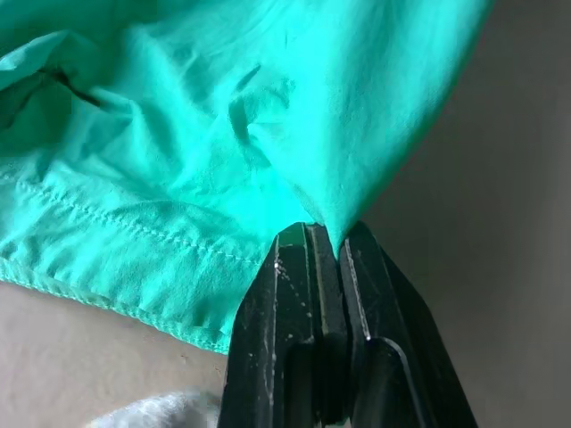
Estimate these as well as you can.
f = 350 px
Query: What distance is the spot at pixel column 89, row 166 from the camera at?
Result: around 4.7 inches
Query: Which of the spot at pixel column 245, row 97 and the spot at pixel column 393, row 289 is at the front, depth-wise?
Result: the spot at pixel column 393, row 289
Query: What depth does the camera see the spot at pixel column 198, row 413 at?
Result: around 4.2 inches
Query: Is the spot at pixel column 191, row 283 more in the foreground than the spot at pixel column 329, row 182? Answer yes or no.
Result: no
Query: How far off is the spot at pixel column 245, row 97 from the spot at pixel column 393, row 289?
Result: around 3.7 inches
Query: Depth to the spot at pixel column 98, row 85, please.
Result: around 5.6 inches
